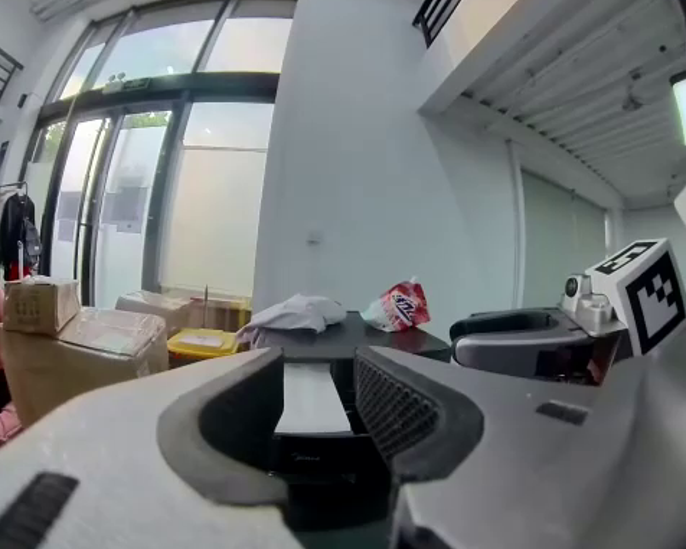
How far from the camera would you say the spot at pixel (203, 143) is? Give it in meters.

Approx. 1.414 meters

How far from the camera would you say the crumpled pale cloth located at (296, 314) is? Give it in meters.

Approx. 0.699 meters

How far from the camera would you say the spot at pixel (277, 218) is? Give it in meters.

Approx. 1.321 meters

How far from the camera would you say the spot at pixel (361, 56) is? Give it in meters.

Approx. 1.323 meters

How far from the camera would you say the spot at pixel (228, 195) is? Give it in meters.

Approx. 1.502 meters

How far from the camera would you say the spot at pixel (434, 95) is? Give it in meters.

Approx. 1.301 meters

